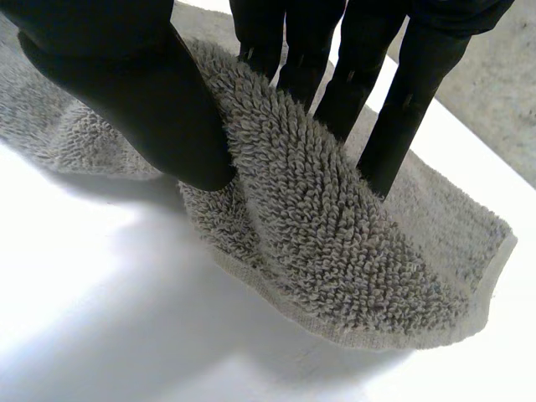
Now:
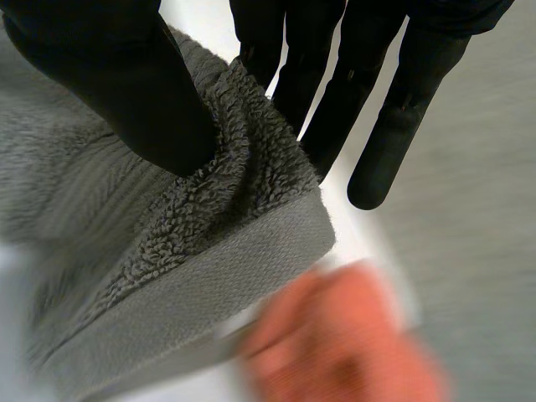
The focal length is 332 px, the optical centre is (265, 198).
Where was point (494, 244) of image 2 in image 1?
out of view
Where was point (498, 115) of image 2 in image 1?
out of view
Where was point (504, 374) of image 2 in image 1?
out of view
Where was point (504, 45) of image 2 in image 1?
out of view
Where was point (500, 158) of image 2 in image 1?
out of view
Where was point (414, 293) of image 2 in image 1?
out of view
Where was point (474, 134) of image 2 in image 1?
out of view
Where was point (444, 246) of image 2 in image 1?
out of view
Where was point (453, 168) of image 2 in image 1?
out of view
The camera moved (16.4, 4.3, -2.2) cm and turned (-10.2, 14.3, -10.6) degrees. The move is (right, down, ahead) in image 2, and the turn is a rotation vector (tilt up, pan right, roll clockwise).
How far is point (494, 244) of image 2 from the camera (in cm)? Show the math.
Same point in image 1: out of view, so can't triangulate
Estimated depth ≈ 53.0 cm
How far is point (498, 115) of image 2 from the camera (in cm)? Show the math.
Same point in image 1: out of view, so can't triangulate
Estimated depth ≈ 48.4 cm
